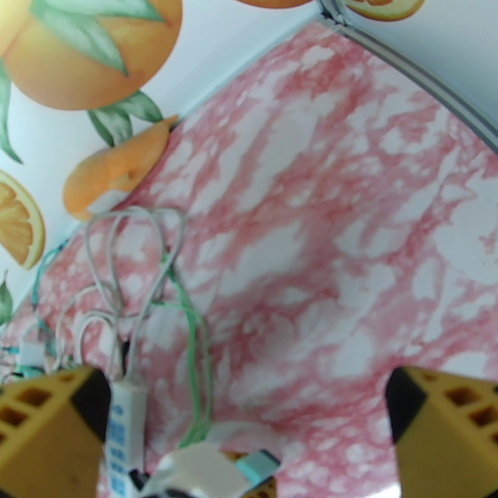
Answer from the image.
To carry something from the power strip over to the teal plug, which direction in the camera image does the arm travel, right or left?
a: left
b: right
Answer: b
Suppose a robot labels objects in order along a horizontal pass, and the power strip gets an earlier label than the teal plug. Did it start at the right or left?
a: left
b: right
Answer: a
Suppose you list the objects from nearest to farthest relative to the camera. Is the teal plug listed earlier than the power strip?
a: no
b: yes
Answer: b
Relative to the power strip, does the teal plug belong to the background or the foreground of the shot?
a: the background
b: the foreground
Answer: b
